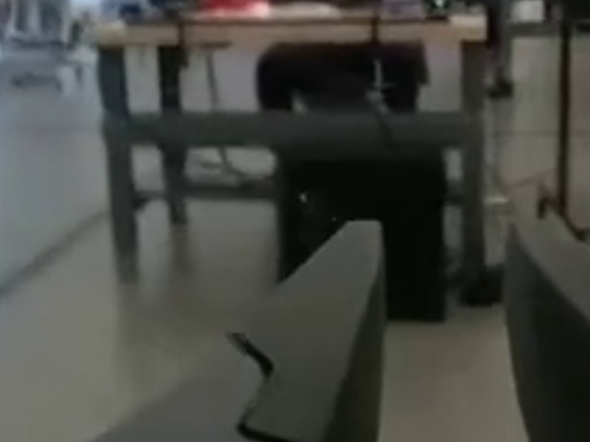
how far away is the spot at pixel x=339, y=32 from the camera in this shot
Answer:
2.884 metres
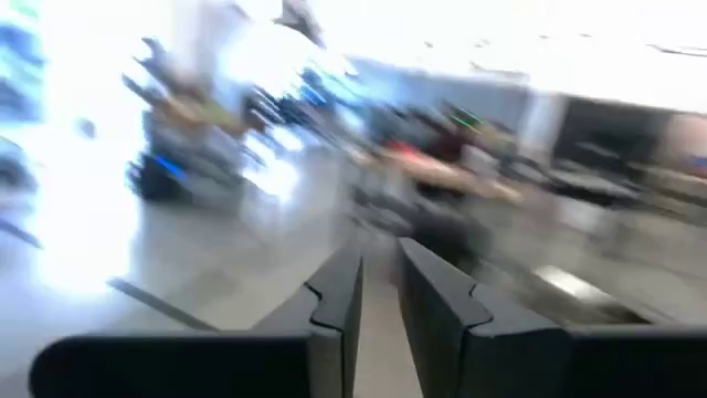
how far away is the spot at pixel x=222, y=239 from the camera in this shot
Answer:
2.697 metres
